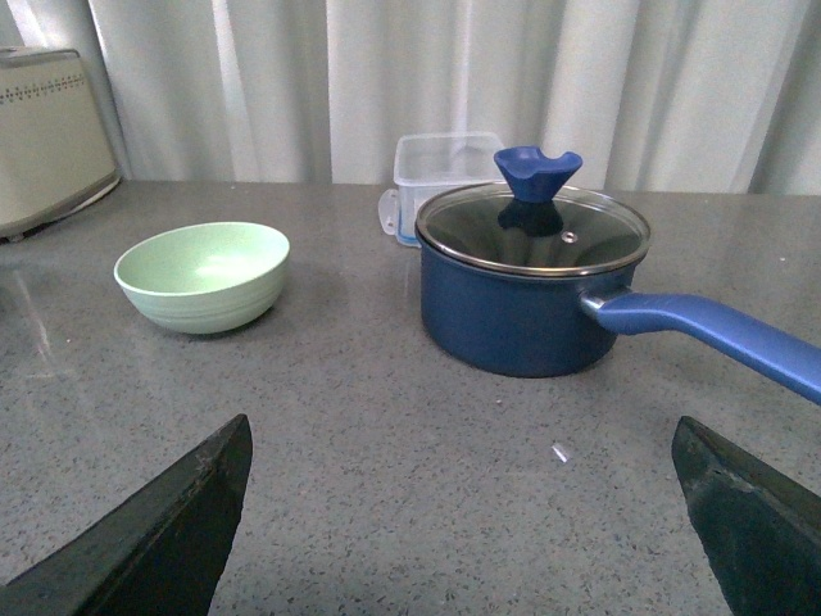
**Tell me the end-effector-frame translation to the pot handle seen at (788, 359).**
161 mm right / 62 mm down / 111 mm forward

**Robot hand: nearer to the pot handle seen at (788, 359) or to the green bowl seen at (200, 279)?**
the pot handle

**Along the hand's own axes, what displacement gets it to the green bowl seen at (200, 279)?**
205 mm left / 139 mm down / 350 mm forward

